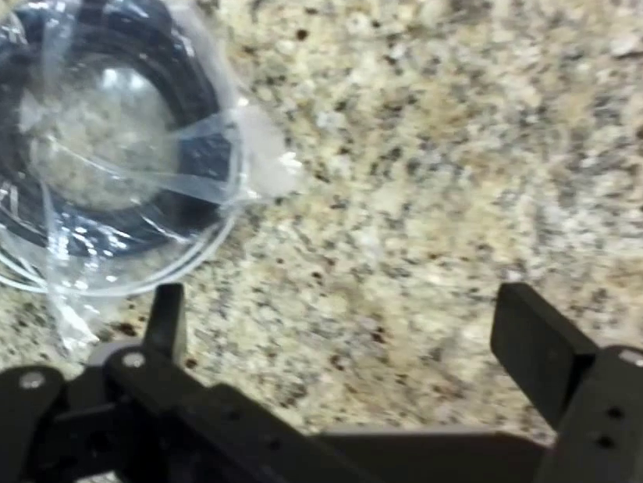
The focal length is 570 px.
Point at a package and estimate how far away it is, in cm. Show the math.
Location: (113, 148)
Opposite edges: (4, 17), (197, 264)
Apparent size = sqrt((197 - 4)^2 + (264 - 17)^2) = 313 px
True size: about 15.1 cm
Distance = focal length * true size / apparent size = 570 * 15.1 / 313 = 27.5 cm
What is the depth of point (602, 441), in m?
0.086
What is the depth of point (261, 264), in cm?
30.1
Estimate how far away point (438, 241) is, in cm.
28.2
